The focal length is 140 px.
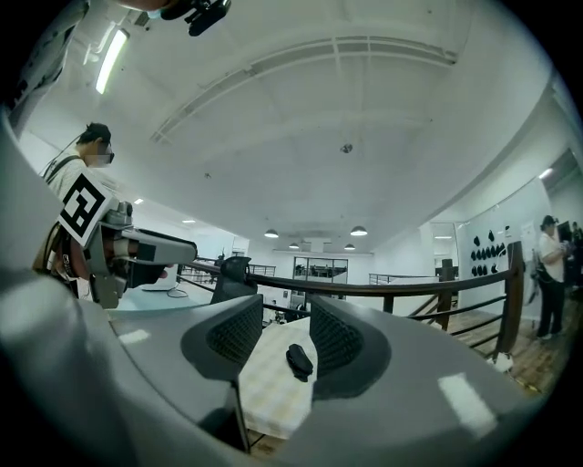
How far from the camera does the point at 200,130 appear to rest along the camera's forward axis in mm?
2229

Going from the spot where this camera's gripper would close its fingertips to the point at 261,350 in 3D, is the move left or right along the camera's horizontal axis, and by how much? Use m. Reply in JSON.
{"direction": "left", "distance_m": 0.108}

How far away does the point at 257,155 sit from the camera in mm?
2920

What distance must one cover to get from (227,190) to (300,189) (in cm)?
225.3

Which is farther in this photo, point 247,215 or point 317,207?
point 247,215

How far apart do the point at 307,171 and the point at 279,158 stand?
2.475 ft

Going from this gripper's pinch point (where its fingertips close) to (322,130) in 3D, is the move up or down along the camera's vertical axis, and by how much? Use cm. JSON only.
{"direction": "up", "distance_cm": 191.8}

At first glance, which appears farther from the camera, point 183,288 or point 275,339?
point 183,288

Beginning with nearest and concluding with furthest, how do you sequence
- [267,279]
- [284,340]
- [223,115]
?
[284,340], [267,279], [223,115]

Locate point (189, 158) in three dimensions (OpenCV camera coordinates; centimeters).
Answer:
(-256.3, -181.3, 283.3)

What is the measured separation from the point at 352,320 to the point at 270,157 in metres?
3.39

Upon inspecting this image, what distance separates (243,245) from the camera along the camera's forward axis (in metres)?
6.30

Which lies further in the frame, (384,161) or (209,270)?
(384,161)

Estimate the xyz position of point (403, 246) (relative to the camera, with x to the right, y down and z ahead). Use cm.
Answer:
(350.5, 54.2, 352.2)

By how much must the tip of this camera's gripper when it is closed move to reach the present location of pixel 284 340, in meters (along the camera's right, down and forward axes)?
(-0.016, 0.492, 0.459)

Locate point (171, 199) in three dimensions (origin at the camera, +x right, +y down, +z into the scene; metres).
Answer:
(-3.632, -0.922, 3.445)

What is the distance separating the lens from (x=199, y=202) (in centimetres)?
427.2

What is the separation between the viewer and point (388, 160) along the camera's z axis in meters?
2.51

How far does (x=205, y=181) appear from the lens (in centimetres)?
363.2

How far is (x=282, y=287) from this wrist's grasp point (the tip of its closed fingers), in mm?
959

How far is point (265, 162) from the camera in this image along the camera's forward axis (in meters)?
3.10

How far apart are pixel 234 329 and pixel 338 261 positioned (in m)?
7.07

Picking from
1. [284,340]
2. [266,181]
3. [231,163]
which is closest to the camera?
[284,340]

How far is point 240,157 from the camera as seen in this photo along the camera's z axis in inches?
116.63

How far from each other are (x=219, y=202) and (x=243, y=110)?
3.23m

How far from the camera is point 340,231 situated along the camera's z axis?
5.73 metres

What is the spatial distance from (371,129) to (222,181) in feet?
12.68
